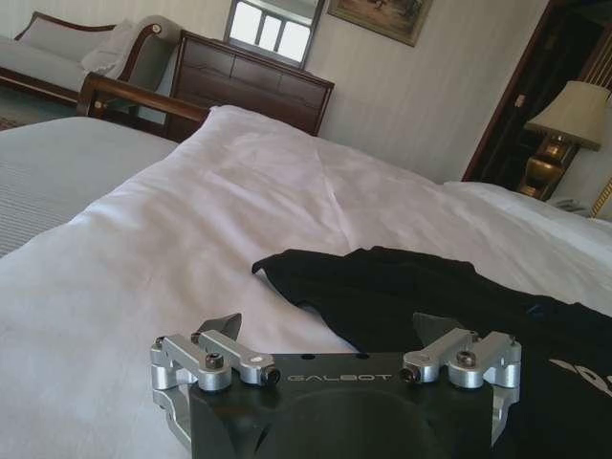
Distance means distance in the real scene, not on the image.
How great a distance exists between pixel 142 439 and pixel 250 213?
328mm

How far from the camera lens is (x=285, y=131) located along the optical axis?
1219mm

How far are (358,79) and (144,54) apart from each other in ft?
5.597

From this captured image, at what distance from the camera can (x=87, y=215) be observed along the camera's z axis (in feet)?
1.176

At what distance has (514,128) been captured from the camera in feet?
10.957

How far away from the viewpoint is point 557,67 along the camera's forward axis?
3129 mm

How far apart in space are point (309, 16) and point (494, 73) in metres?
1.703

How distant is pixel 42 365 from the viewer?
0.620 feet

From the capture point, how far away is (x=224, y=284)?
0.310 m

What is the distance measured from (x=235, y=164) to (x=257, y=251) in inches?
13.20

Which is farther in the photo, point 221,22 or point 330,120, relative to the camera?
point 330,120

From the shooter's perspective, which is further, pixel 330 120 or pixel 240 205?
pixel 330 120

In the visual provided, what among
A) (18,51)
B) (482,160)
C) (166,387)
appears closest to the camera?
(166,387)

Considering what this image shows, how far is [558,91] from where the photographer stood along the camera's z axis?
3165 mm

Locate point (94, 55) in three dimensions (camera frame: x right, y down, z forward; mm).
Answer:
(-1515, -1267, 2649)

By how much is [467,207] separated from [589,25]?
3090 mm

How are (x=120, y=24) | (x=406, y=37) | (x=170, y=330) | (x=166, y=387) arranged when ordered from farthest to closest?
(x=406, y=37)
(x=120, y=24)
(x=170, y=330)
(x=166, y=387)

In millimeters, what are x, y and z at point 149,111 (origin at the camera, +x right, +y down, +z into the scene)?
(-1357, -1056, 3214)

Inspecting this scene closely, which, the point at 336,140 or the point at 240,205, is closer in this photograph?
the point at 240,205

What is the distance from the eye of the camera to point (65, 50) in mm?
2830

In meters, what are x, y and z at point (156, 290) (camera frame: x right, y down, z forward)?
(-0.108, 0.039, 0.268)

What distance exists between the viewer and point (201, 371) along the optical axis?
12.5cm

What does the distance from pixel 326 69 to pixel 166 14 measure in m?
1.339
